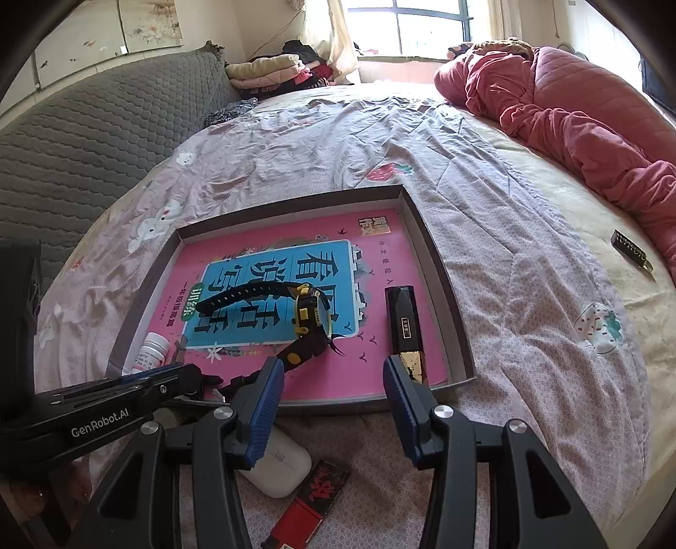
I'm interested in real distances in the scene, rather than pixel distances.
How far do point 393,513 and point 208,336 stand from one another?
0.673ft

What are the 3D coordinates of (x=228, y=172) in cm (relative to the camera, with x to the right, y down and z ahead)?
(-22.8, -26.3, 47.5)

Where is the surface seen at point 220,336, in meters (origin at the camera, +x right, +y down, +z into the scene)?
(-0.102, 0.037, 0.212)

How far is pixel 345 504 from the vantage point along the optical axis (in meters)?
0.125

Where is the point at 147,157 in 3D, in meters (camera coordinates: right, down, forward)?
(-0.755, -0.552, 0.725)

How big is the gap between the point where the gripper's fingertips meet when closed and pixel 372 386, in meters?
0.051

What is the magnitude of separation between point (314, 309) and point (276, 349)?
2.22 inches

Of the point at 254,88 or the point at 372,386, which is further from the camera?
the point at 254,88

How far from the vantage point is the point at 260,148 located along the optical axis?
1.713 ft

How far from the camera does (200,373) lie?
16.5 cm

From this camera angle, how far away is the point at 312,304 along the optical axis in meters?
0.165

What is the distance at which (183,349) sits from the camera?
209 millimetres

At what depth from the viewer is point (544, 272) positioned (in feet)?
0.632

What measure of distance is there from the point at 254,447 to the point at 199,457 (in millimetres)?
18

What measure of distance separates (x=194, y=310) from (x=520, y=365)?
29.6cm

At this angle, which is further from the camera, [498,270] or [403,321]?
[498,270]

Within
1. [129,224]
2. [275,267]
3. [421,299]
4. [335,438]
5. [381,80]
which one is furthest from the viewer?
[381,80]

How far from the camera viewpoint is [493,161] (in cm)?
36.8

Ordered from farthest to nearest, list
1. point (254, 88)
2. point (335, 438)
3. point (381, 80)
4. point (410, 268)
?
point (381, 80) → point (254, 88) → point (410, 268) → point (335, 438)

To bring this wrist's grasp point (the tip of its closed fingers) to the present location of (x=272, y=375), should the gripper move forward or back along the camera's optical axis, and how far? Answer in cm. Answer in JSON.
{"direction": "back", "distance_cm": 3.1}

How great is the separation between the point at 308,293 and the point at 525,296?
7.75 inches

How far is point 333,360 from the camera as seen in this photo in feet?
0.601

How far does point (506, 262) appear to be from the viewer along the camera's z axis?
22.3 cm

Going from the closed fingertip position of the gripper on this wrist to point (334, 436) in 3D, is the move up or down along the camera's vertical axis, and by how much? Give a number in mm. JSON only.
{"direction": "down", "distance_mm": 56}

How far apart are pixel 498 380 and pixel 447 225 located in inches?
7.14

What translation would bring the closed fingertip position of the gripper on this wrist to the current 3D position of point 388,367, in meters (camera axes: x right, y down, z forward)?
(0.021, -0.006, -0.024)

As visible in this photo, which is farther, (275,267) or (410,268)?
(275,267)
